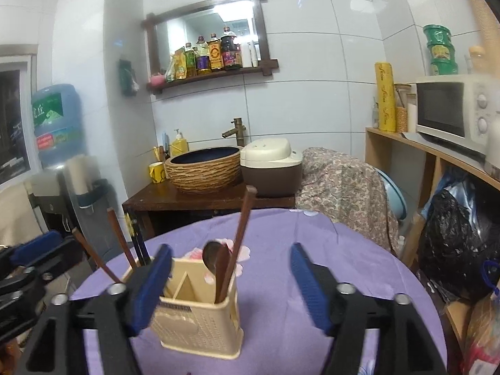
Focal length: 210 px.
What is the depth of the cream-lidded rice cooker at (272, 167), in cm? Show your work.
Physical span ≈ 21.9 cm
Edge pixels: (241, 167), (301, 167)
Span in pixels = 301 − 241 = 60 px
Depth = focal length × physical span ÷ span in pixels = 210 × 21.9 ÷ 60 = 76.7 cm
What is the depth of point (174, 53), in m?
0.990
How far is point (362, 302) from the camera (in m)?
0.066
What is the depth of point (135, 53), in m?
0.964
